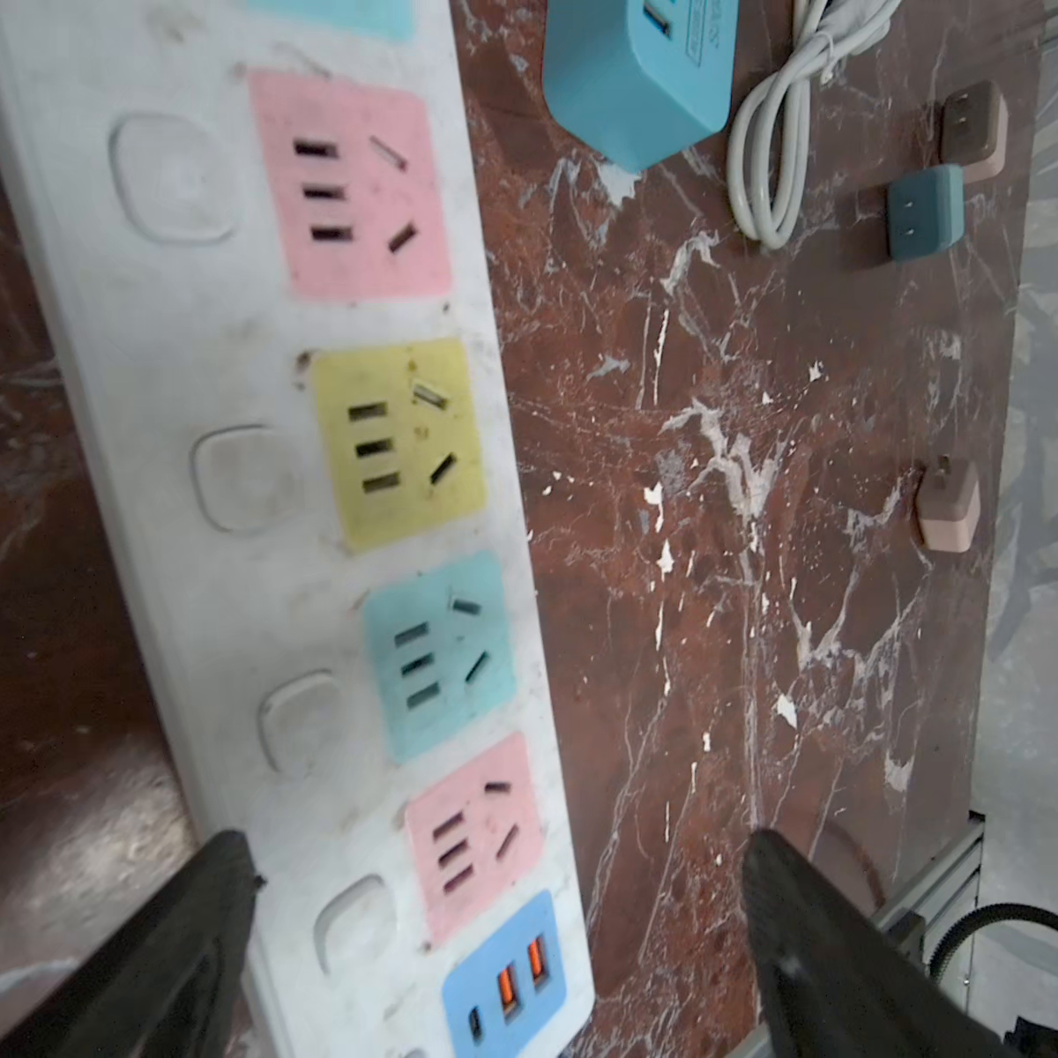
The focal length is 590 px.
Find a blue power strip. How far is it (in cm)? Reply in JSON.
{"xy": [638, 60], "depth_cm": 15.2}
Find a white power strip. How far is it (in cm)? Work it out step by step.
Location: (268, 585)
Edge pixels: (113, 548), (518, 488)
Apparent size = √((518 - 113)² + (548 - 488)²) = 409 px
Actual size ≈ 7.7 cm
Depth = focal length · actual size / apparent size = 590 · 7.7 / 409 = 11.1 cm
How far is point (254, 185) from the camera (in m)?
0.096
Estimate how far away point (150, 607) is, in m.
0.091
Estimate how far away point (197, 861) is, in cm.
8.4
